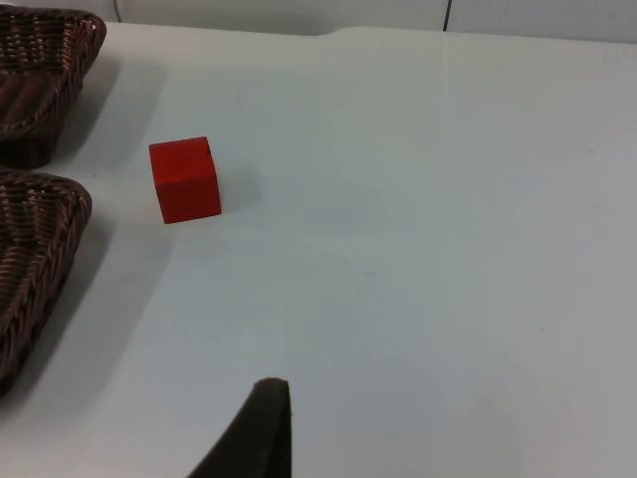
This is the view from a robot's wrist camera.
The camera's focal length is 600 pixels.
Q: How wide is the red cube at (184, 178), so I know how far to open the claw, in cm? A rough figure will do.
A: 5 centimetres
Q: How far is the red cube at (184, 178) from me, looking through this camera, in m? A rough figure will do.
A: 0.49 metres
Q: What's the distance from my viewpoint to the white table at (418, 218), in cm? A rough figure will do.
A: 52 centimetres
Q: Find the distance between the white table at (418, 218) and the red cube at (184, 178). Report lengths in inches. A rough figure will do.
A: 8 inches
